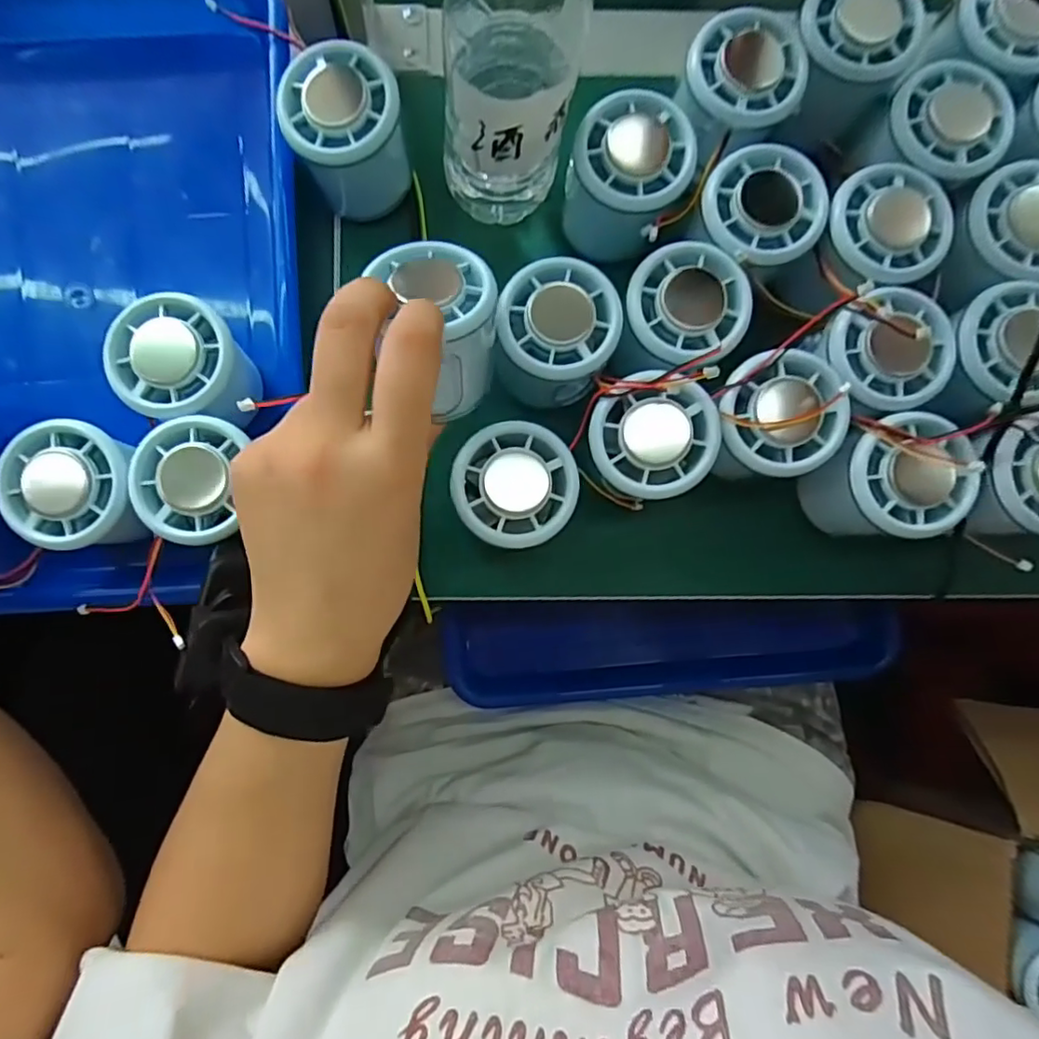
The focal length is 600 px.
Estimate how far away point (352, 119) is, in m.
0.278
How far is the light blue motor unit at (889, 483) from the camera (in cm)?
29.6
